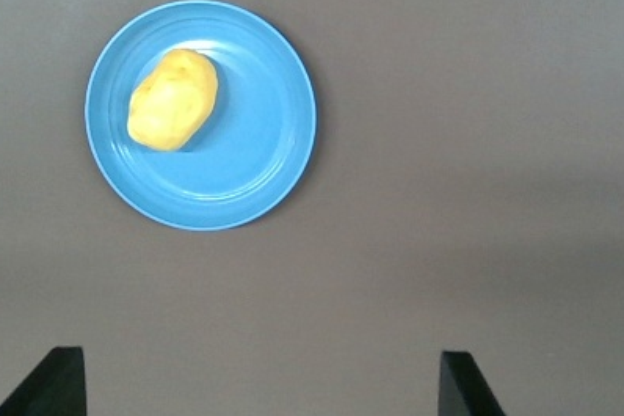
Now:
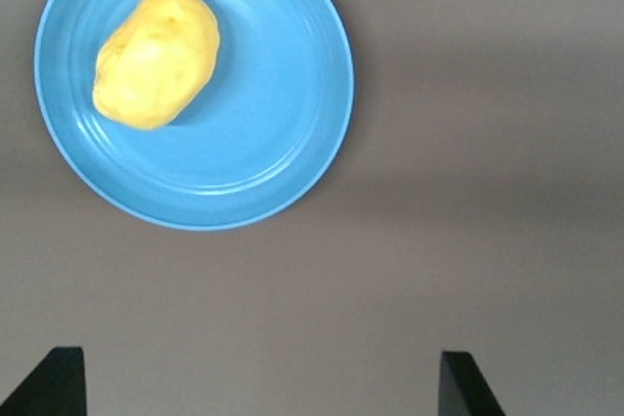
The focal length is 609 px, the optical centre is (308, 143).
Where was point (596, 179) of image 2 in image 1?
[509, 181]
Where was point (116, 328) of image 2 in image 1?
[140, 325]
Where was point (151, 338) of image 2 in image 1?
[167, 332]
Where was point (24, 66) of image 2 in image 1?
[75, 113]
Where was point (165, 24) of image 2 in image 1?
[178, 71]
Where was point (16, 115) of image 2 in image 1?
[68, 151]
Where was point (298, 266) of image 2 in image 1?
[284, 263]
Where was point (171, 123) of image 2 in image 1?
[183, 148]
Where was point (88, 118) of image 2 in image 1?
[122, 149]
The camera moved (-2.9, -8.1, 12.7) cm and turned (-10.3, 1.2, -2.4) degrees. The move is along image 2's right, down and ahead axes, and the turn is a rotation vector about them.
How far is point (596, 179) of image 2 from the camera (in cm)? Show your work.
Match in image 1: (509, 181)
Lens distortion: small
Corrected for the turn = (509, 181) rotated by (10.3, -1.2, 2.4) degrees = (496, 79)
Shift in x = 496 - 596 = -100 px
Pixels from centre = 496 - 308 = 188 px
Depth = (focal length × move right - pixels from centre × move ahead) / shift = (609 × (-2.9) - 188 × 12.7) / (-100) = (-1766.1 - 2387.6) / (-100) = -4153.7 / (-100) = 41.5 cm
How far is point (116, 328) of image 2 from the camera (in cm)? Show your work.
Match in image 1: (140, 325)
Lens distortion: small
Corrected for the turn = (140, 325) rotated by (10.3, -1.2, 2.4) degrees = (127, 204)
Shift in y = 204 - 328 = -124 px
Pixels from centre = 204 - 143 = 61 px
Depth = (focal length × move down - pixels from centre × move ahead) / shift = (609 × (-8.1) - 61 × 12.7) / (-124) = (-4932.9 - 774.7) / (-124) = -5707.6 / (-124) = 46.0 cm
